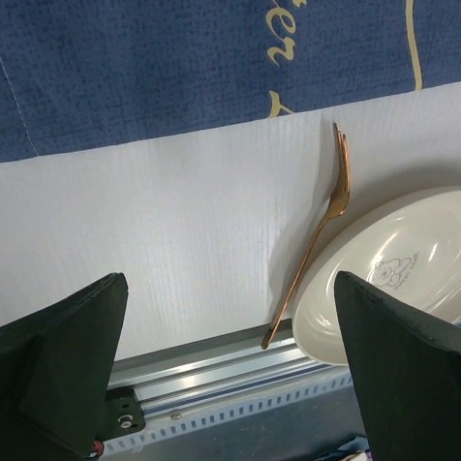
Question: If the goal is to get the cloth at (57, 76) nearer the photo's vertical midline, should I tap its right or left side?
Answer: left

Question: If someone accidentally deleted half the image and the part of the cloth at (57, 76) survived, which half went, right or left?
Answer: right

